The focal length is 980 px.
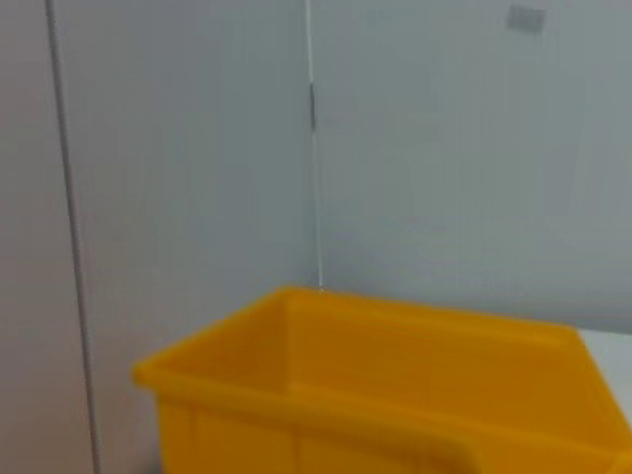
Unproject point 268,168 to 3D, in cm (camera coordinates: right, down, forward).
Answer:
(-4.0, -5.8, 82.6)

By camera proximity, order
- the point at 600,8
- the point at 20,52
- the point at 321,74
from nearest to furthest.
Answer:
the point at 20,52 → the point at 600,8 → the point at 321,74

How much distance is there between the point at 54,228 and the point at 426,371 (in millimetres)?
221

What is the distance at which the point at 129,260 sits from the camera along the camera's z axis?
0.612m

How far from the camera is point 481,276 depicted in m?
0.911

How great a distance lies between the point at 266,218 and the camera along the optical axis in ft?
2.718

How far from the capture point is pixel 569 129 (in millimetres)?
846

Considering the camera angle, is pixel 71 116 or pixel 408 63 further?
pixel 408 63

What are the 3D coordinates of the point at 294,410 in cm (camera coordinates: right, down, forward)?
(-1.0, 7.8, 44.7)

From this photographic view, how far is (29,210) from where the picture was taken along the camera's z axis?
0.514 metres

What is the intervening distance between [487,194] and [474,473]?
1.674 feet

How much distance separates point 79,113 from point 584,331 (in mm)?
488

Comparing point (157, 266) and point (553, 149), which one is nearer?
point (157, 266)

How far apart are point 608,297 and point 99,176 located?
496 millimetres

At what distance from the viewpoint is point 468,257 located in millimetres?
911

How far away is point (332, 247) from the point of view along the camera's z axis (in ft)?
3.137

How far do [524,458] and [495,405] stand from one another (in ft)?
0.102

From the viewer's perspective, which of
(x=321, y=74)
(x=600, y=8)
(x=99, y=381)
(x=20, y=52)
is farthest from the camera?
(x=321, y=74)

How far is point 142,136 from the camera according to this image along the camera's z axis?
2.030 ft

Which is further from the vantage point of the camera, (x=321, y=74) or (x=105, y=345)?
(x=321, y=74)

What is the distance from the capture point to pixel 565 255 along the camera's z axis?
2.879ft

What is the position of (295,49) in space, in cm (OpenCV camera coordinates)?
(-1.8, -16.9, 87.4)

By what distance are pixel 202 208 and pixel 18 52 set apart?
0.763 feet
